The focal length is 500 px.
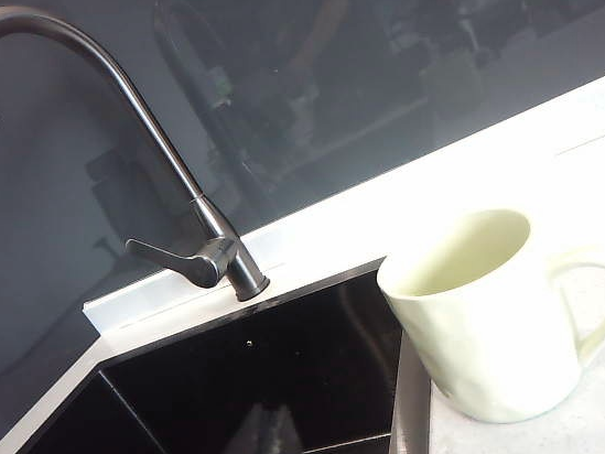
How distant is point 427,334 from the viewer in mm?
257

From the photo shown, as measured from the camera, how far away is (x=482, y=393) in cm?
26.1

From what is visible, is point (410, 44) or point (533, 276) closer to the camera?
point (533, 276)

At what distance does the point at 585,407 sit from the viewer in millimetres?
251

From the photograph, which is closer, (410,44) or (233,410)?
(410,44)

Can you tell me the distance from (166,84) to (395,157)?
30.2 centimetres

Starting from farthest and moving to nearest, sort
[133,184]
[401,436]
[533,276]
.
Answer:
1. [133,184]
2. [401,436]
3. [533,276]

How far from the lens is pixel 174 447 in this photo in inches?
27.11

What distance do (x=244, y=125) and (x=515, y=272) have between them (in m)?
0.472

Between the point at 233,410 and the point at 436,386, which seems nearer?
the point at 436,386

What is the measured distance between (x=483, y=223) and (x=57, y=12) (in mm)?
602

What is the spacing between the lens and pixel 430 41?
0.551m

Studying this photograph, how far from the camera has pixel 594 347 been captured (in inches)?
9.88

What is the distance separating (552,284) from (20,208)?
78.3 cm

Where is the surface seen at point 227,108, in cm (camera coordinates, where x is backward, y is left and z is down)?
(-63.9, 9.4, -15.0)

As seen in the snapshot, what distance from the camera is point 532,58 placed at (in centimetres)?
53.4

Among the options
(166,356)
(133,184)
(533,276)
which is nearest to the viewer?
(533,276)

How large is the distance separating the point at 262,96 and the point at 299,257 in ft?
0.704

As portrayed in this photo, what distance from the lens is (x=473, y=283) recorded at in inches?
9.10

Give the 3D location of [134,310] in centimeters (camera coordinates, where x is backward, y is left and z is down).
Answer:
(-80.1, 26.4, 13.1)

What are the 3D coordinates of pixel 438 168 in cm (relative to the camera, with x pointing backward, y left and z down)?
(-58.6, -16.0, -6.9)

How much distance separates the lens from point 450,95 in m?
0.569

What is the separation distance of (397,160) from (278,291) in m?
0.217
